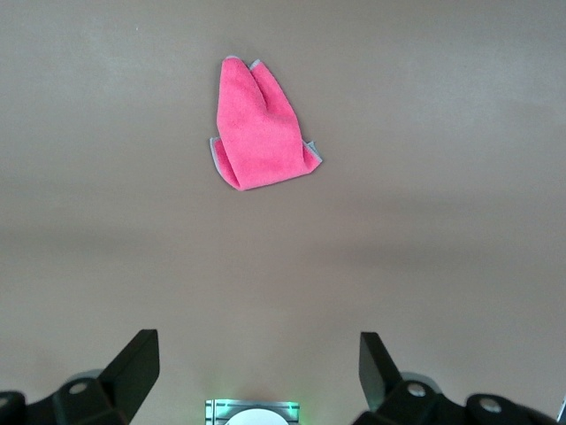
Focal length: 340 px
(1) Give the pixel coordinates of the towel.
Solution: 258,128
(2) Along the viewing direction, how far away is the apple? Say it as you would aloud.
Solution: Not in view
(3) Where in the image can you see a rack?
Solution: Not in the image
